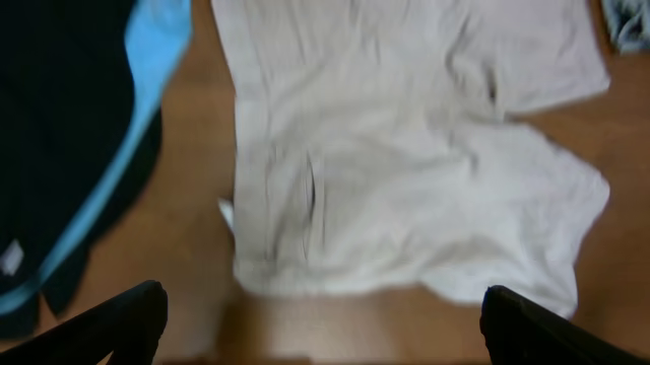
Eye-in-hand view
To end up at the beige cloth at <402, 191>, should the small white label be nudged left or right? right
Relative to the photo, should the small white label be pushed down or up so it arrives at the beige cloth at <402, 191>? up
